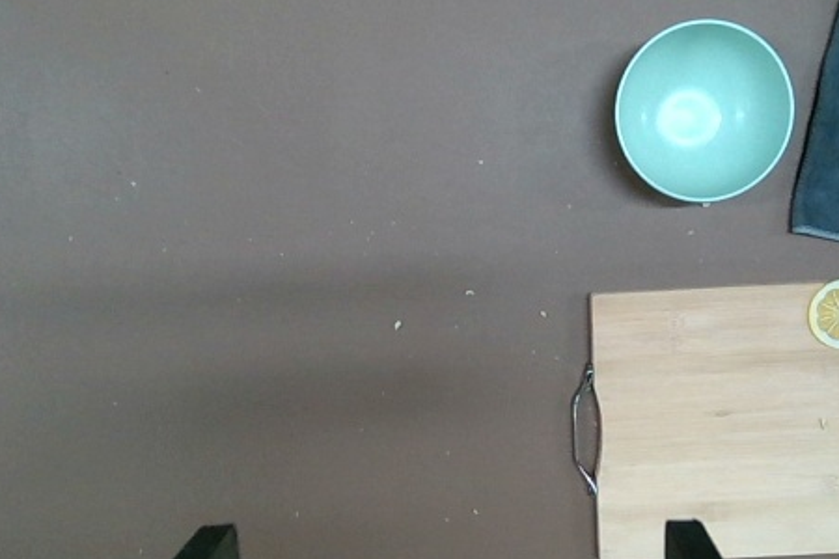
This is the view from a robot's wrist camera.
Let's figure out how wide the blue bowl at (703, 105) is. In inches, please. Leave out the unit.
5.2
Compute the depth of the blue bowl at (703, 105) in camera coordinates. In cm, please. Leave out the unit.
57.0
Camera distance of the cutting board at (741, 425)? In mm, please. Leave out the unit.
603
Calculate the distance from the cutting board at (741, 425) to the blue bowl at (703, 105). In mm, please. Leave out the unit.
266
